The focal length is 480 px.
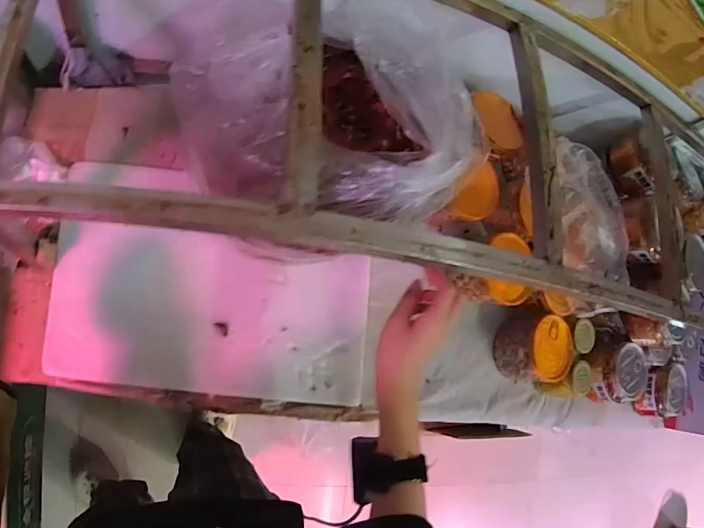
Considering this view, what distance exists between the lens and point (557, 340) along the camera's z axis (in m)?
0.680

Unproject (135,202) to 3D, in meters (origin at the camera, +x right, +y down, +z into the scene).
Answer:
(-0.162, -0.051, 0.339)

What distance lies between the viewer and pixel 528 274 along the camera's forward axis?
45.9 centimetres

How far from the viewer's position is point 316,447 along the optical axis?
3.855ft

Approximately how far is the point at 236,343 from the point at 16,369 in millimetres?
291

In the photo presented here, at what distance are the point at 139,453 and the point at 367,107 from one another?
1.047 m

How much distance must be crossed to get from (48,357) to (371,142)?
0.475 meters

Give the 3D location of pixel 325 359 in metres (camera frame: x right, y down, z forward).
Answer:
(-0.035, 0.128, 0.636)

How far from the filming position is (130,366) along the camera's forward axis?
1.779 feet

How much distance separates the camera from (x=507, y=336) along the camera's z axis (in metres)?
0.734

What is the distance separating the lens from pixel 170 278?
0.580 meters

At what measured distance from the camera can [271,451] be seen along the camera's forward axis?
1.249 meters

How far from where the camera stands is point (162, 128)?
0.598 meters

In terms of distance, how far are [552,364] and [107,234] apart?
0.649 meters

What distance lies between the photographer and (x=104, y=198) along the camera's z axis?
335 mm

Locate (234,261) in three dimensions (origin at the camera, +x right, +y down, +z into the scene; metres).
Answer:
(-0.152, -0.004, 0.613)
